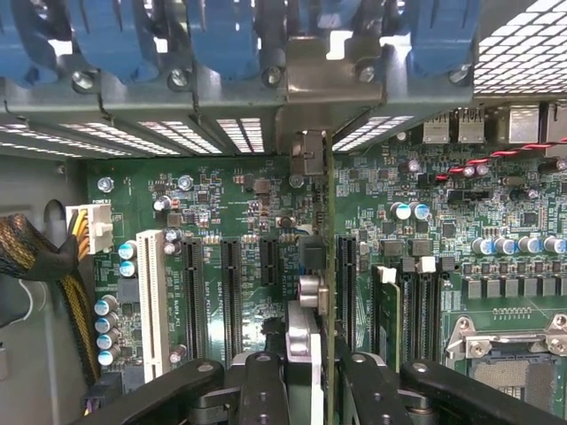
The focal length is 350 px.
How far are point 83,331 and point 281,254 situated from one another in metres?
0.109

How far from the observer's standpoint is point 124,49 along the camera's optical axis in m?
0.064

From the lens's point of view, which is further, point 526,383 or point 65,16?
point 526,383

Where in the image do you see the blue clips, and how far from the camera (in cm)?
(133, 43), 6.3 cm

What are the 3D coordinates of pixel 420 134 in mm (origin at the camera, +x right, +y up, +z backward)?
(69, 41, -173)

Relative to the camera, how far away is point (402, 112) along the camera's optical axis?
8.6 cm

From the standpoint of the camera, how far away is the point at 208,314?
0.617ft

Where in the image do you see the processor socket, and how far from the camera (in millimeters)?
[514,353], 193 millimeters

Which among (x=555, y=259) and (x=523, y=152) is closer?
(x=523, y=152)

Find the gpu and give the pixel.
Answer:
[329, 239]

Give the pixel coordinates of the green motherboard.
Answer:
(230,203)

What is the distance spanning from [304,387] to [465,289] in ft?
0.410

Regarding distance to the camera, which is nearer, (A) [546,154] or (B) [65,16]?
(B) [65,16]

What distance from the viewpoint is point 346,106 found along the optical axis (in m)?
0.081

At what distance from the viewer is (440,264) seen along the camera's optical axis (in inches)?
6.90

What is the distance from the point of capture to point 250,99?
0.077 meters

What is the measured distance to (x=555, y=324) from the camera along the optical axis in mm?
194

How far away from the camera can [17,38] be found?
61 mm

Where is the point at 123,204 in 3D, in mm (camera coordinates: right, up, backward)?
(-84, 6, -183)

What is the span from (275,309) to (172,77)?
0.141 metres

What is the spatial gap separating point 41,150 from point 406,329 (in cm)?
19.3
